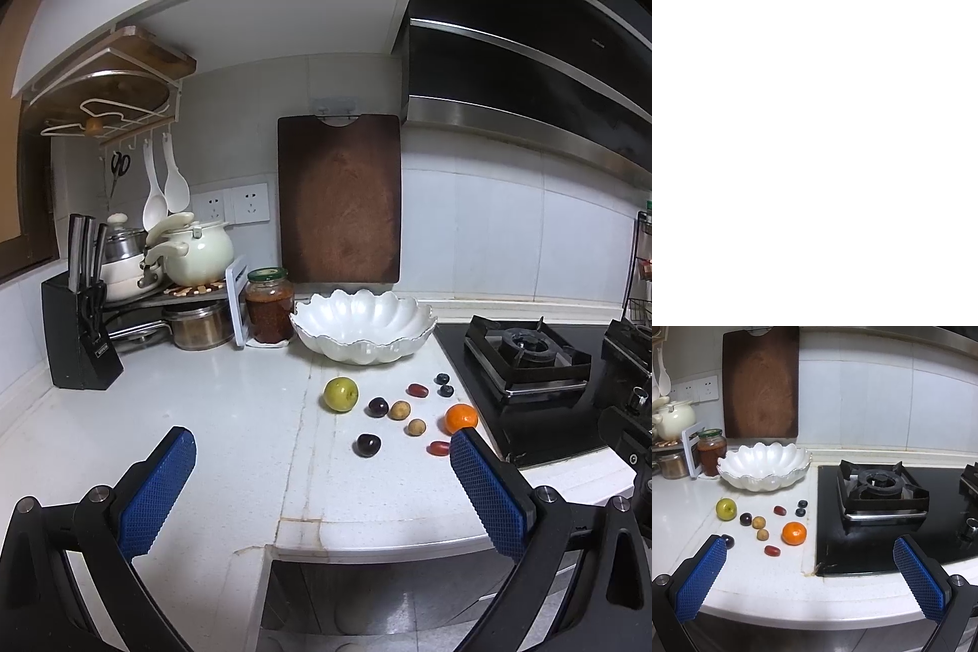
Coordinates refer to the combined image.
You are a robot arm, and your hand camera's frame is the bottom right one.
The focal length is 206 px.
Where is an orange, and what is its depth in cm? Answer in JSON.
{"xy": [794, 532], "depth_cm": 35.1}
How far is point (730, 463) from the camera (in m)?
0.61
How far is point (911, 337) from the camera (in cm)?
49.2
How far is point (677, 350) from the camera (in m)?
0.57
